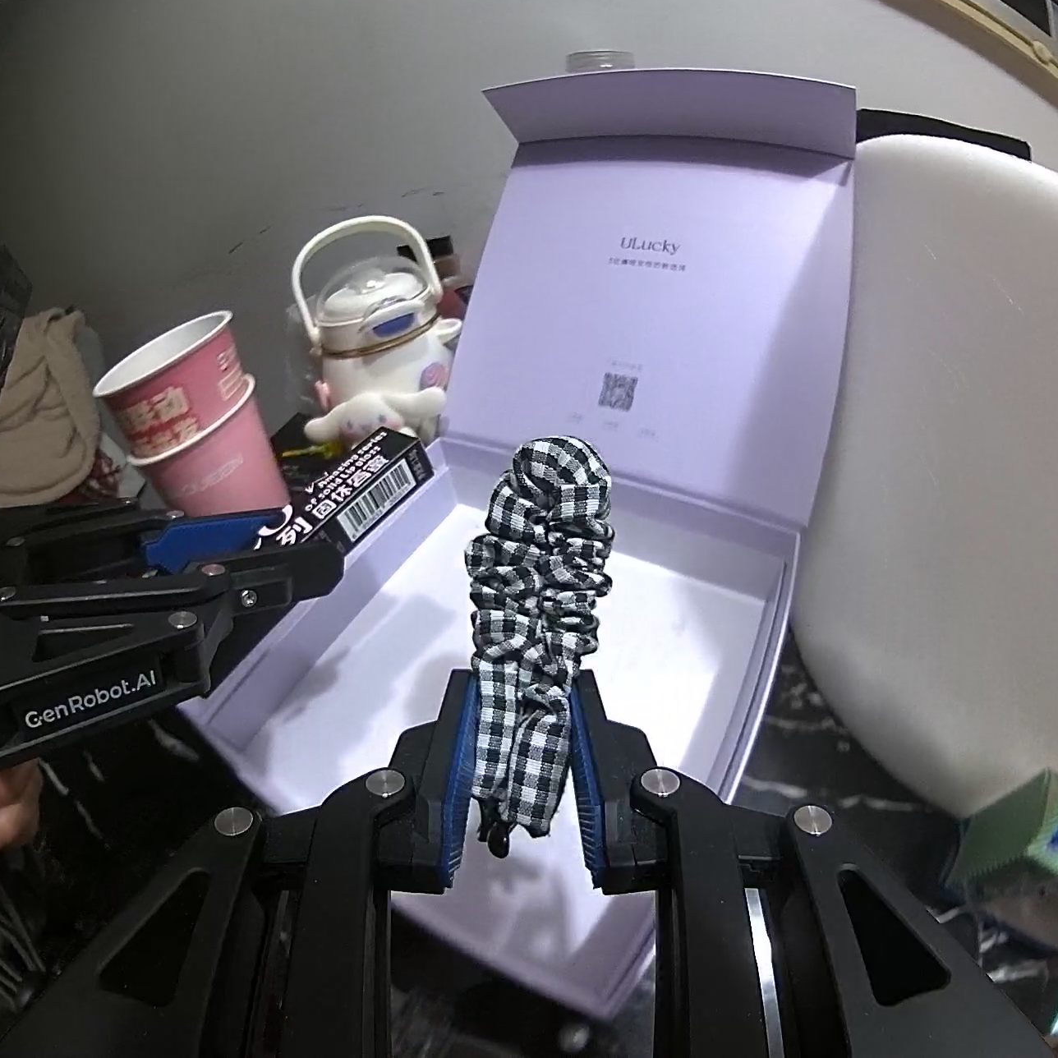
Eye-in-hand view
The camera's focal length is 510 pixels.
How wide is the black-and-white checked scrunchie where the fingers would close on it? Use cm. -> 3 cm
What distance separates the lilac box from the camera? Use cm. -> 24 cm
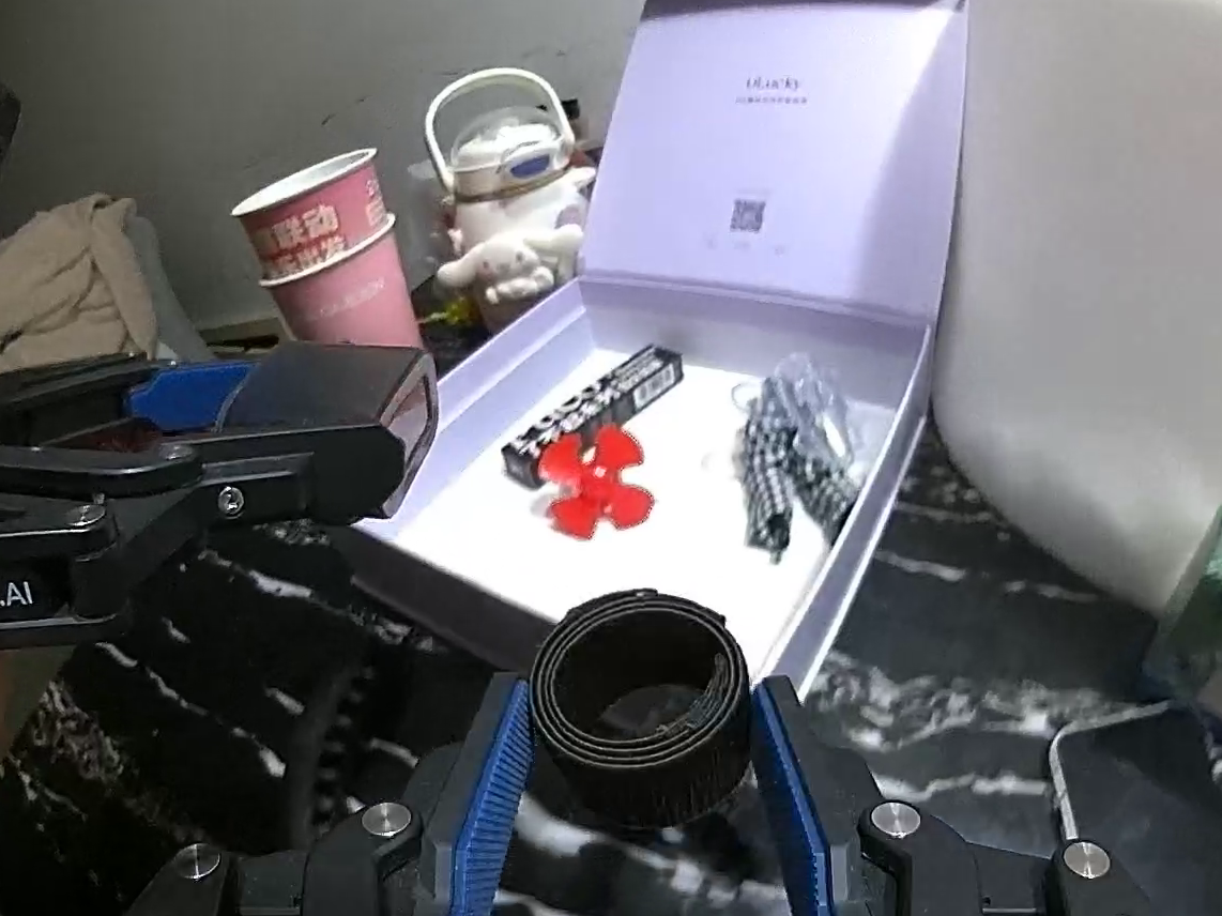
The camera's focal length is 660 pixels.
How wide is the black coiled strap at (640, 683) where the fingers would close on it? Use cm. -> 4 cm
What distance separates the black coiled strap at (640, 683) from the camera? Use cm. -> 14 cm
